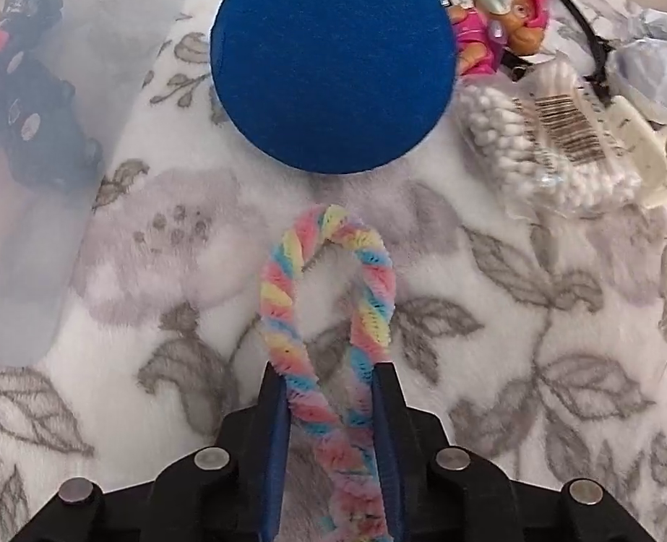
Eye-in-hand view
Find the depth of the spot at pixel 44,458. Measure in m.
0.111 m
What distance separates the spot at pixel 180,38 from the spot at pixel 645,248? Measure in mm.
246 mm
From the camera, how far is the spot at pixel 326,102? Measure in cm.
12.6 cm
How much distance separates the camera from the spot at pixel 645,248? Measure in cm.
17.5 cm
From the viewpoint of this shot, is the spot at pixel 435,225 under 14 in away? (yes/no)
Yes
